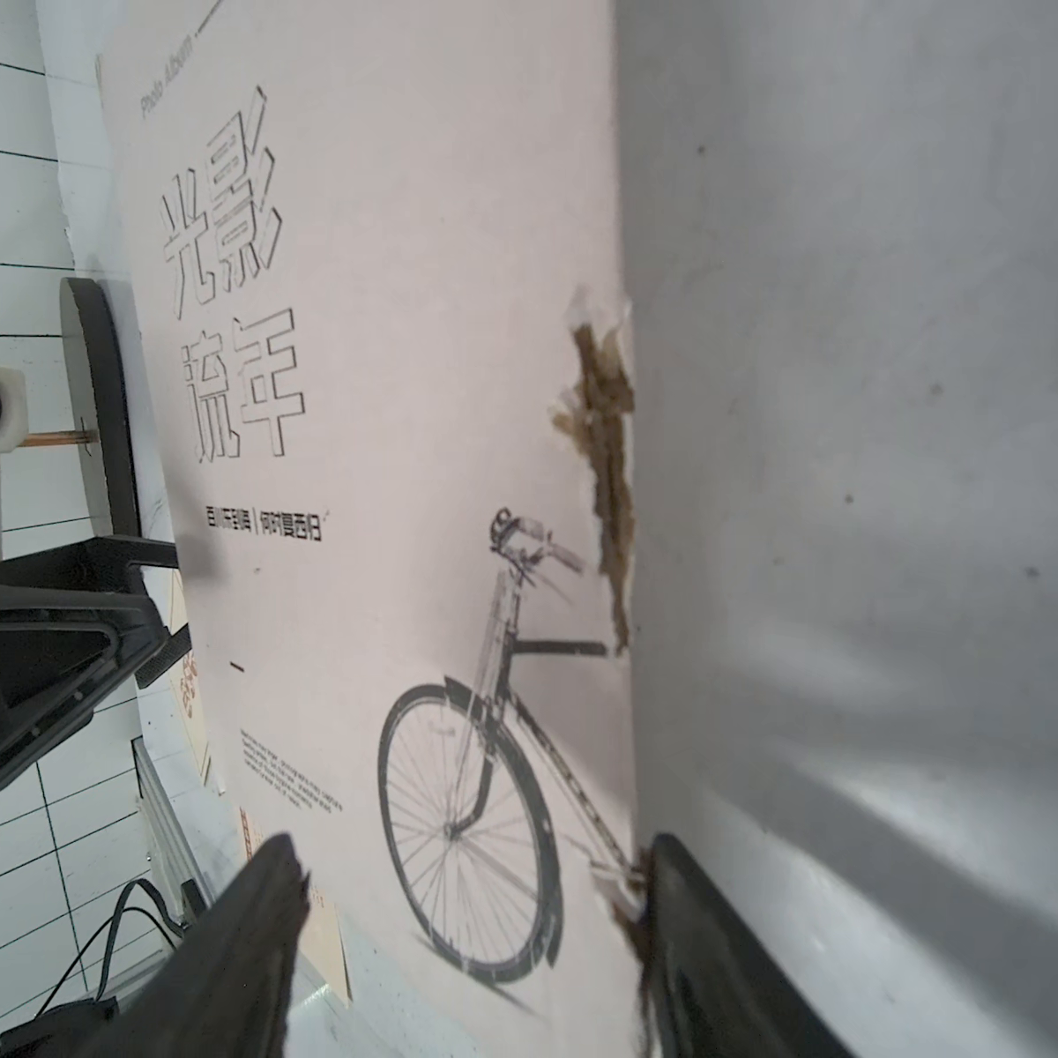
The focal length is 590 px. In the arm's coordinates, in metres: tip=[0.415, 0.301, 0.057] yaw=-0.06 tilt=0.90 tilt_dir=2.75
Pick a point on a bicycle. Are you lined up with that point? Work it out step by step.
Bicycle: pixel (474, 778)
Spot straight below the gripper: (523, 833)
Gap right in the image ≈ -0.012 m
Gap up in the image ≈ 0.004 m
Image right, in the arm's axes = (cos(yaw), sin(yaw)) = (cos(-0.06), sin(-0.06)) = (0.998, -0.060)
Image up, in the arm's axes = (-sin(yaw), cos(yaw)) = (0.060, 0.998)
Move = gap right × image right + gap up × image up = -0.012 × (0.998, -0.060) + 0.004 × (0.060, 0.998) = (-0.012, 0.005) m
New position = tip + move = (0.415, 0.301) + (-0.012, 0.005) = (0.403, 0.306) m
Distance to move = √((-0.012)² + 0.005²) = 0.013 m
Lined up (within 0.02 m)? 0.013 < 0.02, so yes
